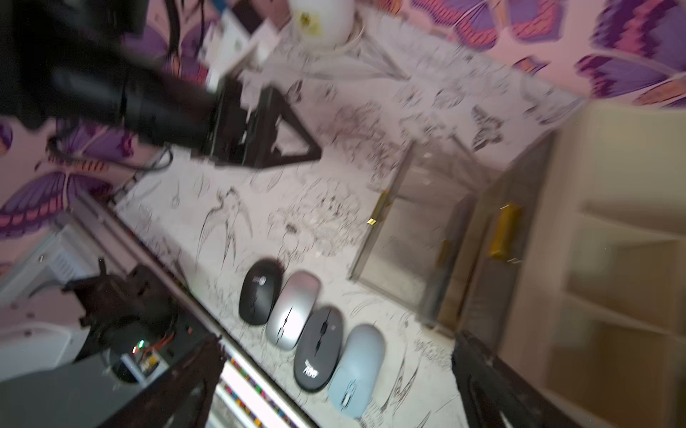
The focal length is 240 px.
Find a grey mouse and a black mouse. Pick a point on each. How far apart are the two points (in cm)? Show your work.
Grey mouse: pixel (296, 299), depth ≈ 38.2 cm
Black mouse: pixel (320, 344), depth ≈ 35.4 cm
Gap across the image ≈ 6.5 cm
Depth gap = 38.2 - 35.4 = 2.8 cm
Straight-line distance = √(gap across the image² + depth gap²) = √(6.5² + 2.8²) = 7.1 cm
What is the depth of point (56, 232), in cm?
48.4
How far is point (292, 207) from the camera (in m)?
0.454
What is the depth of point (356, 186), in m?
0.455
